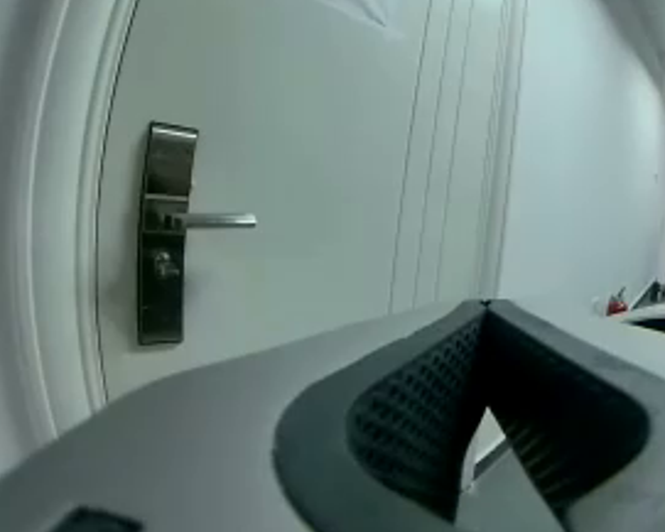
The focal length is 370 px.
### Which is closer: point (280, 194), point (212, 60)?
point (212, 60)

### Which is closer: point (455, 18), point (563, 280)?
point (455, 18)

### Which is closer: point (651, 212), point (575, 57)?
point (575, 57)

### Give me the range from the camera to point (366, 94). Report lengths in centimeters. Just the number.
71.4

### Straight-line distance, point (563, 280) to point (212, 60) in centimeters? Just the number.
159.9

